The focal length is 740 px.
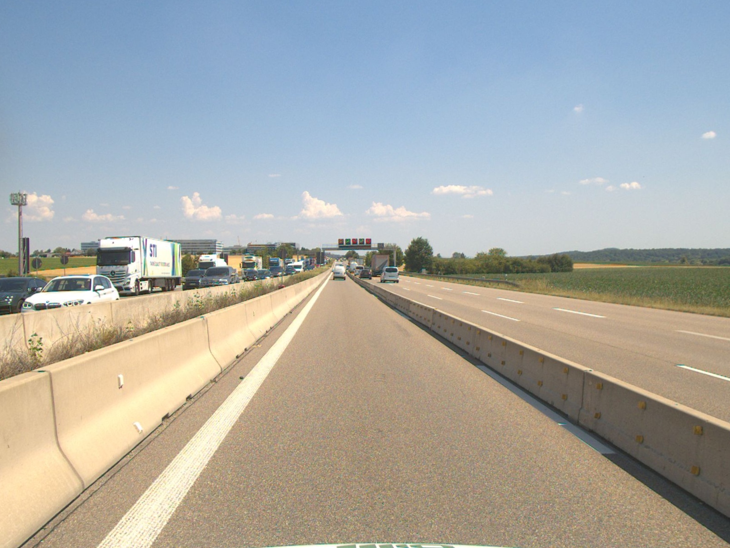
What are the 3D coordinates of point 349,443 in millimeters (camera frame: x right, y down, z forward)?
(-140, 1459, 6683)

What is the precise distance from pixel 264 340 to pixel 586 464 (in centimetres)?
1060

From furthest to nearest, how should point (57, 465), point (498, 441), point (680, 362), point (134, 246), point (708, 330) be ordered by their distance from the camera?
point (134, 246) → point (708, 330) → point (680, 362) → point (498, 441) → point (57, 465)

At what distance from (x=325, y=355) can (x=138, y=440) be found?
7.39 m

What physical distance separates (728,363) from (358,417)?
830cm

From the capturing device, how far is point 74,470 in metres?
4.97

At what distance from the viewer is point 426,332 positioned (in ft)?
61.0

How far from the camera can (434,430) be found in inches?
283

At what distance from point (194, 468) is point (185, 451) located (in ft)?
1.86

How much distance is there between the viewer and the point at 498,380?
34.7ft

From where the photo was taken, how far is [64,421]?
16.7ft

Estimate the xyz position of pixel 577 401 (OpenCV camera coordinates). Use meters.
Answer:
(2.29, 1.30, 8.02)

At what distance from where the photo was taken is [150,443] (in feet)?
21.3

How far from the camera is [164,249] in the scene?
60.1m

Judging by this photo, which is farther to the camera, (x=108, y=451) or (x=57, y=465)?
(x=108, y=451)

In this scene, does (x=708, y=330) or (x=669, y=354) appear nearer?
(x=669, y=354)

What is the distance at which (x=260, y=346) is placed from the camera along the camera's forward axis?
48.4 feet

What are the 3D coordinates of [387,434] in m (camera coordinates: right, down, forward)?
(0.21, 1.44, 6.99)

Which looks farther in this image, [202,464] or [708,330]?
[708,330]

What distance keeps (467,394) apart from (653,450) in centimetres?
354

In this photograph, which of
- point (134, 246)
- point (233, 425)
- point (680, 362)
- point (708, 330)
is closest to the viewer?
point (233, 425)

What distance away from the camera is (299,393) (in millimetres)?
9303

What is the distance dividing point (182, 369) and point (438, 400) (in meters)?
3.10
